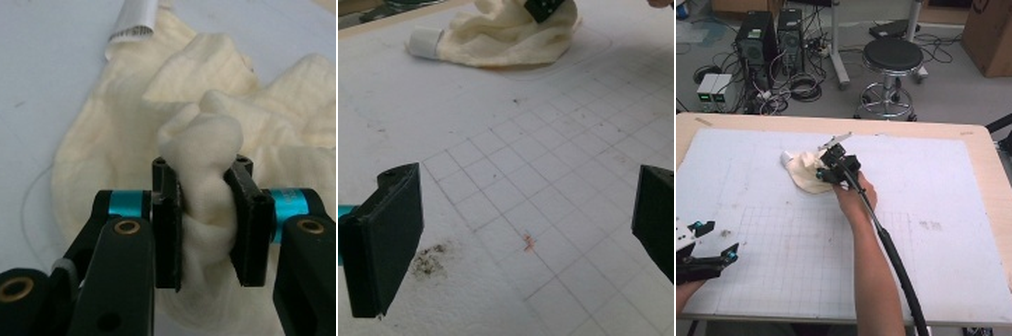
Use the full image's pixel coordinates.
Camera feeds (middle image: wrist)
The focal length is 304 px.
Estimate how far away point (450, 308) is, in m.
0.143
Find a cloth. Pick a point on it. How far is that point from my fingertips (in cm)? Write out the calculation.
Where the fingertips would meet: at (526, 185), depth ≈ 11.2 cm
Cloth: at (510, 35), depth ≈ 31.6 cm
Forward = object depth − fingertip depth = 31.6 − 11.2 = 20.4 cm
Right of the fingertips ≈ 0.3 cm
Down from the fingertips ≈ -14.4 cm
Distance = √(forward² + right² + down²) = √(20.4² + 0.3² + (-14.4)²) = 25.0 cm
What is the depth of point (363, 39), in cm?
37.7
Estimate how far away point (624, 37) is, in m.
0.360
